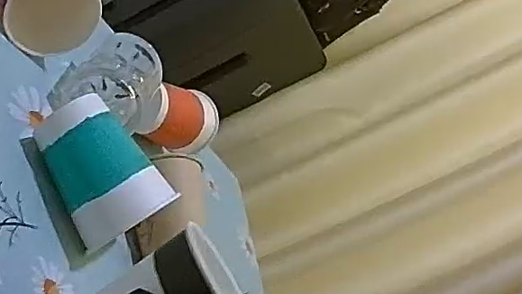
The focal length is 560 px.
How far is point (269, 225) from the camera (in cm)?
137.2
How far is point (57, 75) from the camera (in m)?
0.459
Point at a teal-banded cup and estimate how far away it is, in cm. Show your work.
Pixel: (107, 186)
Edges: (60, 108), (135, 225)
Size in the image = √((135 - 60)² + (225 - 108)²) = 139 px
Actual size ≈ 9.1 cm
Depth = focal length × actual size / size in the image = 560 × 9.1 / 139 = 36.7 cm
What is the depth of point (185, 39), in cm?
137.9
